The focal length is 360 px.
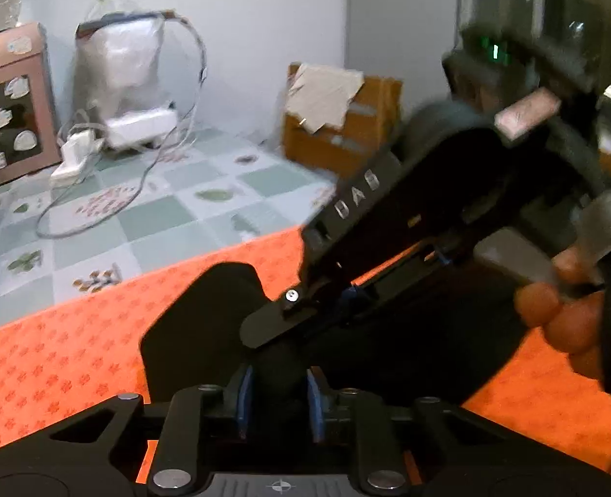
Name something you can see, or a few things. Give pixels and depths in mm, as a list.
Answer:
- smooth checked cover (167, 220): 453 mm

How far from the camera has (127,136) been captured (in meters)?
0.631

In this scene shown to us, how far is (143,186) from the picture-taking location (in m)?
0.546

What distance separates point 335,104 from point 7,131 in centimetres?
89.5

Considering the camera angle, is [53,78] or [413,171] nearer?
[413,171]

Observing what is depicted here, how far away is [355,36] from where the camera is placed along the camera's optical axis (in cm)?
121.2

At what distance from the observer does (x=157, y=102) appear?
0.685 meters

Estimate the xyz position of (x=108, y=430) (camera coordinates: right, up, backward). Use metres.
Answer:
(-0.045, -0.041, -0.067)

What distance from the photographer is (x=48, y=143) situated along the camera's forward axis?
0.642m

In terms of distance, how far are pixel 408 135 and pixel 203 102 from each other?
1.110 meters

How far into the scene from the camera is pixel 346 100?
1030mm

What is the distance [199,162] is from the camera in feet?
2.061

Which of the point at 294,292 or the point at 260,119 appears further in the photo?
the point at 260,119

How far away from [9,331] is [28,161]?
55.6cm

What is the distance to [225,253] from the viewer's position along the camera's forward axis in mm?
391

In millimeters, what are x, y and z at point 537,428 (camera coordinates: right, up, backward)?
(180, -129, -211)

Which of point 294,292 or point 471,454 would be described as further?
point 294,292

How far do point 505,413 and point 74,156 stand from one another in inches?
28.41
